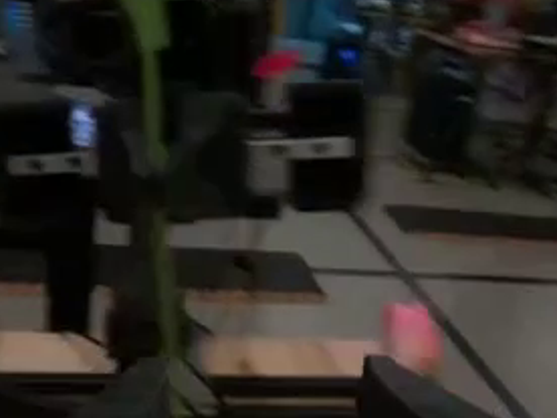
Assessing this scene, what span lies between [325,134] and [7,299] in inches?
29.65

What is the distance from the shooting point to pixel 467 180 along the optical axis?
4.424 m

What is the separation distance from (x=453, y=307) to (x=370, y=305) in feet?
1.221

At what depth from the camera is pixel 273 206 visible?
0.329 m

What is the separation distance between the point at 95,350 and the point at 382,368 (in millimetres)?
730

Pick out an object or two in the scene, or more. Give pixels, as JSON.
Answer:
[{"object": "stem", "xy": [154, 114]}]

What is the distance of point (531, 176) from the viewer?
4.507 m

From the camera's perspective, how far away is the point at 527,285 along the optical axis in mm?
3125

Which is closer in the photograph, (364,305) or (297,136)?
(297,136)

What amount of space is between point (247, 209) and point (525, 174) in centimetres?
456.8

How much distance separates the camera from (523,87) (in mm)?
4782

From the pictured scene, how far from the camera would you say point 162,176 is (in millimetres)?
273

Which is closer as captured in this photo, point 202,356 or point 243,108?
point 243,108

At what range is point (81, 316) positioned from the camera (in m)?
0.910

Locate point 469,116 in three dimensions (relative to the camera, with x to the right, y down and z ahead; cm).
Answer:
(125.7, -61.0, 462.7)

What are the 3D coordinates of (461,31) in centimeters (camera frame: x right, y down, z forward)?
(129.8, -127.4, 504.5)

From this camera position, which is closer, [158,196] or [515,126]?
[158,196]

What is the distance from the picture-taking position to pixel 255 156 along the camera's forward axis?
32.5cm
